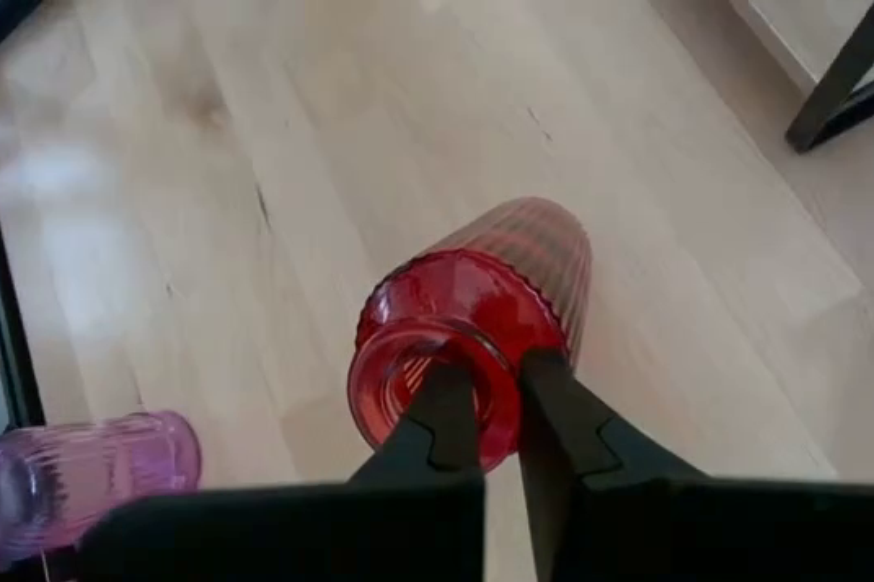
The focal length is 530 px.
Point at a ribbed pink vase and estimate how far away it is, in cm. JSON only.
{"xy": [52, 473], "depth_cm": 24.7}
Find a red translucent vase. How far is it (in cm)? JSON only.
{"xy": [485, 300], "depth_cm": 11.2}
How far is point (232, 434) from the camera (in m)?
0.313
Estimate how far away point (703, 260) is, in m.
0.233
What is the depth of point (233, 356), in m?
0.320
